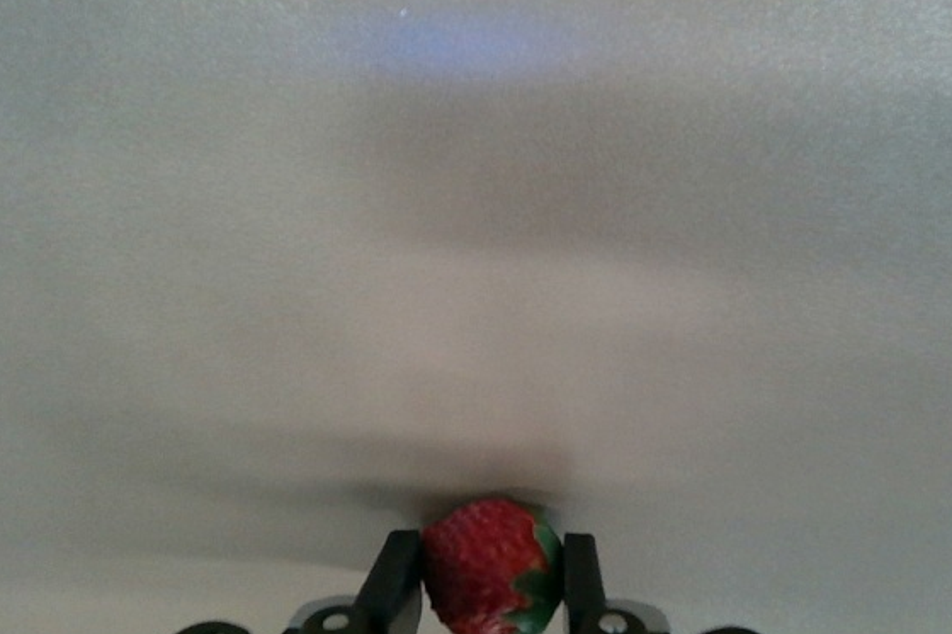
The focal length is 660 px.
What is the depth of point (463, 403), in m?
0.15
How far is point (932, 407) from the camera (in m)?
0.15
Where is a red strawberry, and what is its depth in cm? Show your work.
Pixel: (493, 551)
Edge pixels: (426, 576), (560, 569)
Size in the image = sqrt((560 - 426)**2 + (576 - 569)**2) = 134 px
Physical size ~ 3.1 cm
Depth = focal length * physical size / size in the image = 660 * 3.1 / 134 = 15.3 cm
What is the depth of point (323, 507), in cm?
16.0
